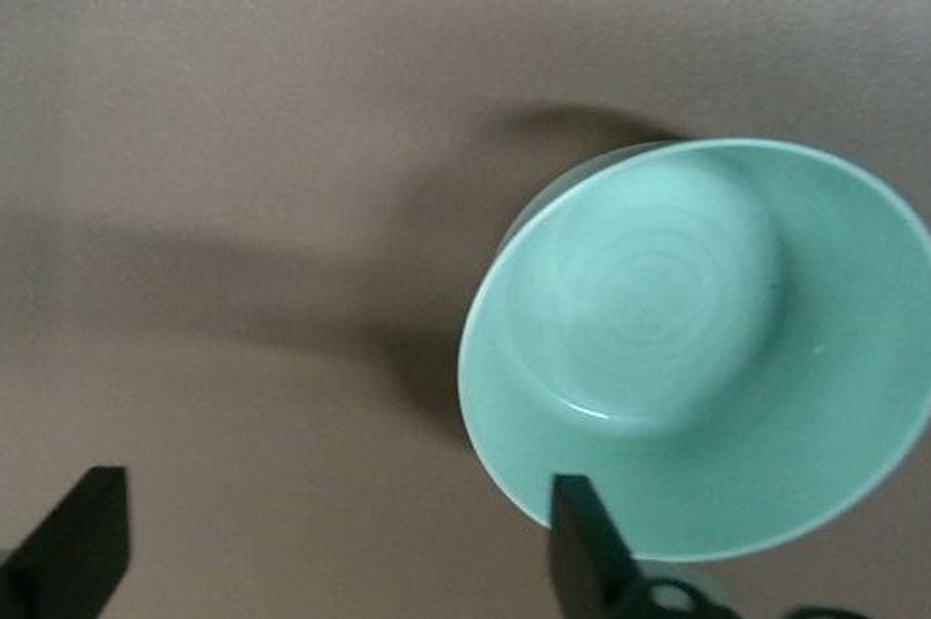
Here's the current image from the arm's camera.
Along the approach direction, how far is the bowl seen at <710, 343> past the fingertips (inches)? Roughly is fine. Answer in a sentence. The forward offset of the bowl seen at <710, 343> from the gripper's fingertips along the approach axis is 3 in.
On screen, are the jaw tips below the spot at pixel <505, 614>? No.
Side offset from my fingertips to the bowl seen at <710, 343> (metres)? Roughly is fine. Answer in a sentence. The arm's lateral step to align the jaws with the bowl seen at <710, 343> is 0.11 m to the right.
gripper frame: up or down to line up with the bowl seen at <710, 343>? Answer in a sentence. To aim directly at the bowl seen at <710, 343>, the end effector must shift, in its own frame, up.
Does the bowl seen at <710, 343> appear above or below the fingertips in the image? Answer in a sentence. The bowl seen at <710, 343> appears above the fingertips in the image.
